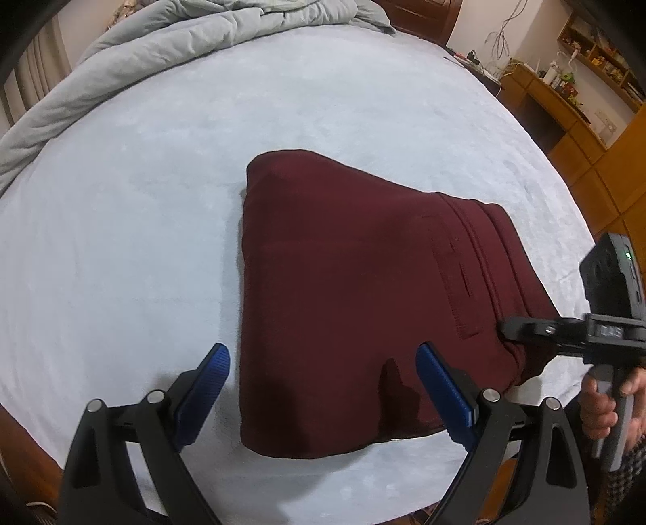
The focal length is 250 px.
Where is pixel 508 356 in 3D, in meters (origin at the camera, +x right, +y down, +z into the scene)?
(0.142, 0.063, 0.141)

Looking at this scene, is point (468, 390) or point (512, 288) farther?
point (512, 288)

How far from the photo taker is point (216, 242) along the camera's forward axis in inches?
7.97

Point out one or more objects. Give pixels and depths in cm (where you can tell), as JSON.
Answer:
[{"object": "pale blue bed sheet", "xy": [141, 225], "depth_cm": 19.4}, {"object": "crumpled grey duvet", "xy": [181, 36]}]

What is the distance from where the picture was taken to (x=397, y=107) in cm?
38.4

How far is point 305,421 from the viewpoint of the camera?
0.104 meters

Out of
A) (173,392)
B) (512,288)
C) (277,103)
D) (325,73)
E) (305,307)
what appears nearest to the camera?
(173,392)

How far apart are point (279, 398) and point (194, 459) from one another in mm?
107

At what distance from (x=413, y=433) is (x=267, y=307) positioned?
0.355 ft

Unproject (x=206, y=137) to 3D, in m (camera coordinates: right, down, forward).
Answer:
(-0.147, -0.173, 0.260)

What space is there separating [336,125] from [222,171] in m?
0.181

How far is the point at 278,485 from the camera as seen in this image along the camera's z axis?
13.0 cm

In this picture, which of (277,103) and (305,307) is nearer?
(305,307)

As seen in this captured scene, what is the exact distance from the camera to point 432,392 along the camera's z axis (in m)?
0.088

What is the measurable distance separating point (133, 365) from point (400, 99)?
1.962ft

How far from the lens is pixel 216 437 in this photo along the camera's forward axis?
139 millimetres

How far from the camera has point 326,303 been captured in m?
0.134

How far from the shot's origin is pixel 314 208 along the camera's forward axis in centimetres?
15.9
